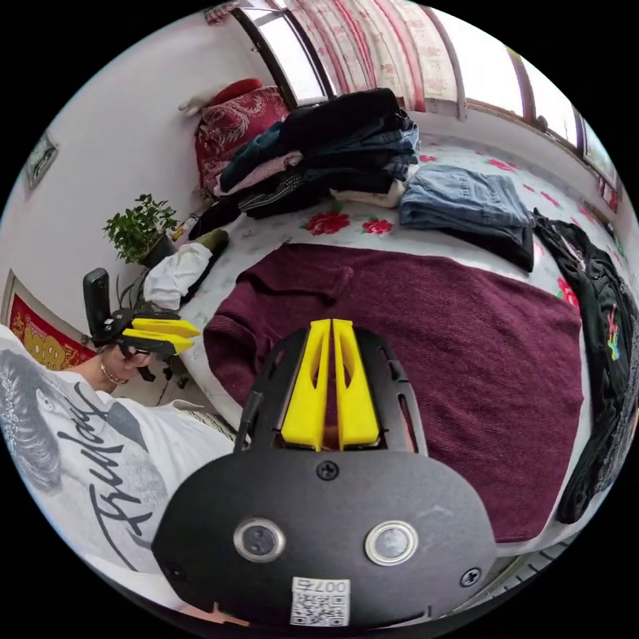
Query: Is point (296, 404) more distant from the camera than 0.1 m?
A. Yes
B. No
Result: B
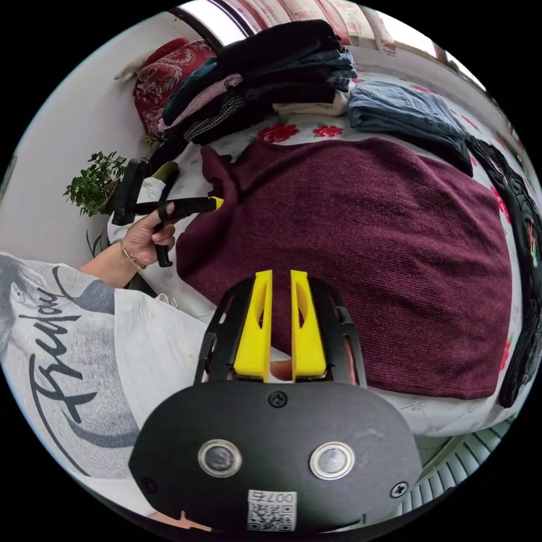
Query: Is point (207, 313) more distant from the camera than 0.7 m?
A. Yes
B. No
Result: B
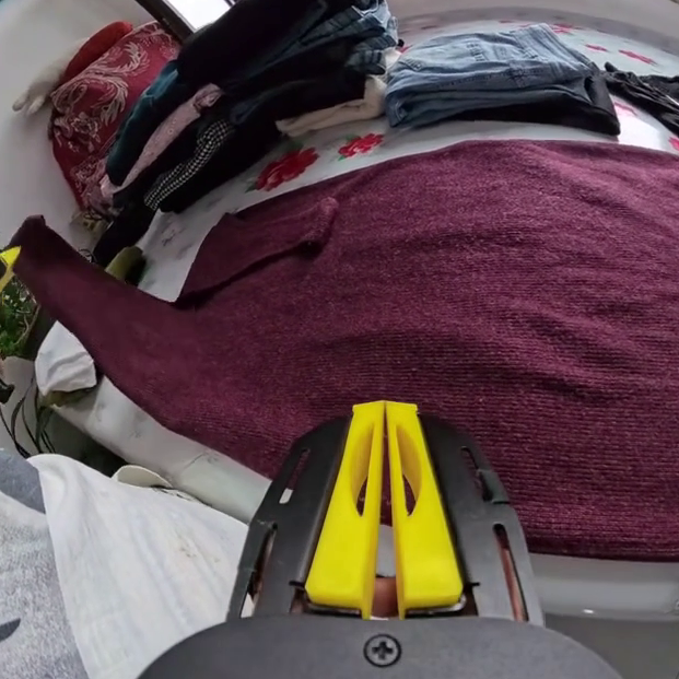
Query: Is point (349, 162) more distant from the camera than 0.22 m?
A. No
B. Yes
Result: B
